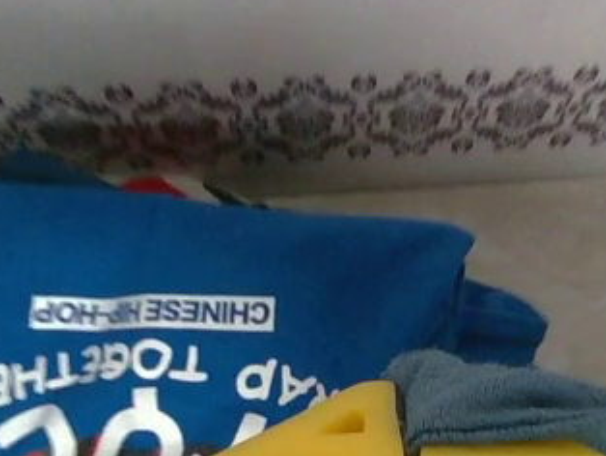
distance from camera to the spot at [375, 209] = 45.8 centimetres
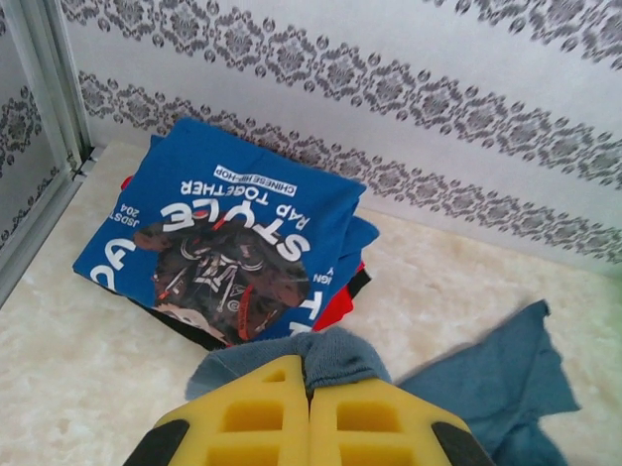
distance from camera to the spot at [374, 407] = 7.2 centimetres
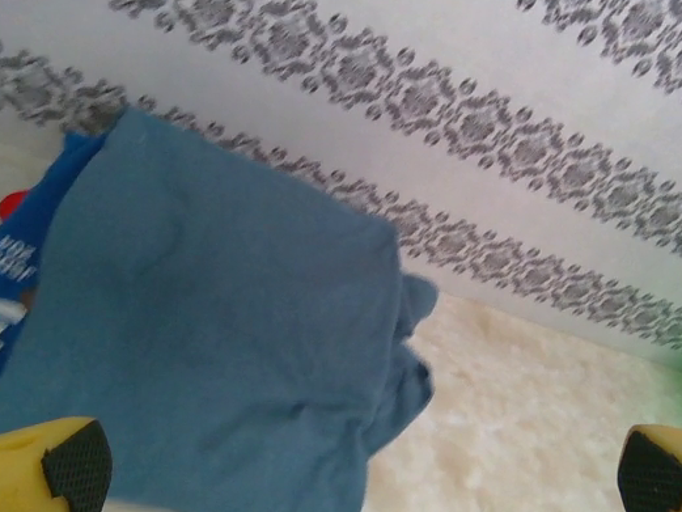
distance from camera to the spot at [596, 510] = 49.8 centimetres
